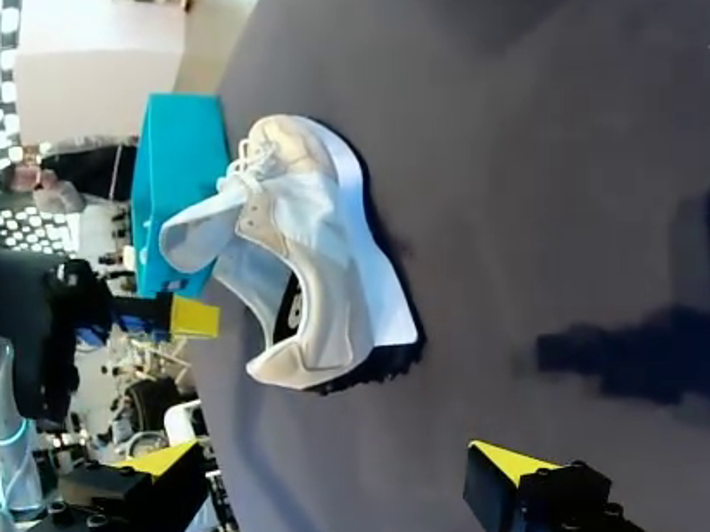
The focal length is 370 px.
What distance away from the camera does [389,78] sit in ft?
0.94

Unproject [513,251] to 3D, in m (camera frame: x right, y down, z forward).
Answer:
(0.099, -0.011, 0.212)

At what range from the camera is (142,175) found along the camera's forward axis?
0.75 m

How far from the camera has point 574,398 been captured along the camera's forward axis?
0.578 ft

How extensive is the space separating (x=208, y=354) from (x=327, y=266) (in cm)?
64.2

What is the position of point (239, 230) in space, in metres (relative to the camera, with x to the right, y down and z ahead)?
(-0.081, -0.026, 0.248)

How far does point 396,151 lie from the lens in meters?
0.29

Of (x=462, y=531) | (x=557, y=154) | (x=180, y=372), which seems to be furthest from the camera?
(x=180, y=372)

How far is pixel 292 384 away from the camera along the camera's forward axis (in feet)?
0.80

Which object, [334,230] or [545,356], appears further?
[334,230]

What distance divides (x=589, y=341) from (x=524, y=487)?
14.3 centimetres

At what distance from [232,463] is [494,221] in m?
0.79

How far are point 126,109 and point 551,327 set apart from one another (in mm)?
5831

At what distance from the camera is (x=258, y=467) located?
0.58 m

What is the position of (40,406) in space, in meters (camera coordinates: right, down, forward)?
(-0.197, 0.080, 0.151)

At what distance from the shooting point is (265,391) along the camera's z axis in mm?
519

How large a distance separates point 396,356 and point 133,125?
5.82m

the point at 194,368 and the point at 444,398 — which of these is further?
the point at 194,368

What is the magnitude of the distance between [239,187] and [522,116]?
0.21 metres

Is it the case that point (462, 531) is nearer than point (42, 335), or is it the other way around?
point (42, 335)

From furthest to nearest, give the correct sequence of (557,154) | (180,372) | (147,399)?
1. (180,372)
2. (147,399)
3. (557,154)

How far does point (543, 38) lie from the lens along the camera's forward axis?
0.18 m

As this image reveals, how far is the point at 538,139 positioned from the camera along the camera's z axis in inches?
7.59
